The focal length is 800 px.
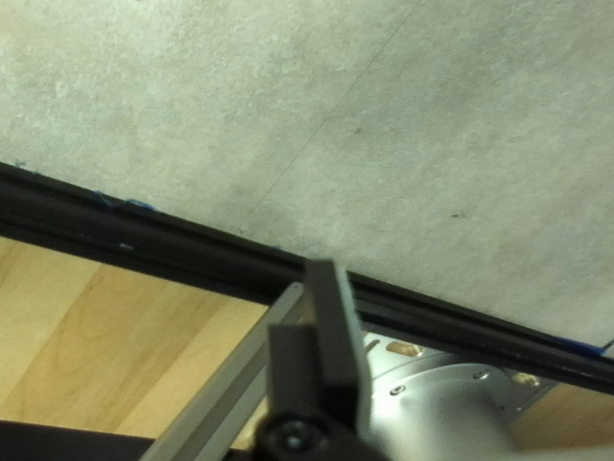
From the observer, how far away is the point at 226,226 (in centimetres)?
34.5

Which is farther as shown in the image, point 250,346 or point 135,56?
point 250,346

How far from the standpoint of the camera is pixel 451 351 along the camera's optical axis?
1.502 ft

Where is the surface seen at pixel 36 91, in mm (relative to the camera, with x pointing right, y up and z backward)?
(-93, 48, -269)

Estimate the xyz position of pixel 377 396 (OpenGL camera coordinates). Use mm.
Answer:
(42, -101, -482)

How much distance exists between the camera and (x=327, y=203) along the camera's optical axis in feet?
1.17

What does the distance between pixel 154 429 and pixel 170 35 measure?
9.98 inches

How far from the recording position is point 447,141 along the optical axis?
35.6 centimetres

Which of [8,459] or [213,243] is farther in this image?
[8,459]

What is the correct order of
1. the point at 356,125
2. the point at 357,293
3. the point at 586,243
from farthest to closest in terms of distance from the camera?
1. the point at 586,243
2. the point at 357,293
3. the point at 356,125

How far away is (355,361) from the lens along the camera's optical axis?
116 millimetres

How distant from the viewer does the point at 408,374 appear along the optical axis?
47.9cm

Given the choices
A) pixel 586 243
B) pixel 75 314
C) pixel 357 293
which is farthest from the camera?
pixel 586 243

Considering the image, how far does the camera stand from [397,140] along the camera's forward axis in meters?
0.34

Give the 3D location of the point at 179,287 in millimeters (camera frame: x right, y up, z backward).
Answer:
(-61, -27, -372)

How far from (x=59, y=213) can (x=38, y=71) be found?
0.172ft

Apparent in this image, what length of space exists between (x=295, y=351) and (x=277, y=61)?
7.29 inches

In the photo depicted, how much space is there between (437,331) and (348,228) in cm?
9.8

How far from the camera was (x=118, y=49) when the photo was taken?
0.884ft

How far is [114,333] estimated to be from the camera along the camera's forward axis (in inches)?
14.86

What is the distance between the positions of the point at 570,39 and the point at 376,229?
0.376 ft

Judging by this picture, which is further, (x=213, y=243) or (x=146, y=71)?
(x=213, y=243)

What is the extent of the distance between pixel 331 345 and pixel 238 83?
0.19 m
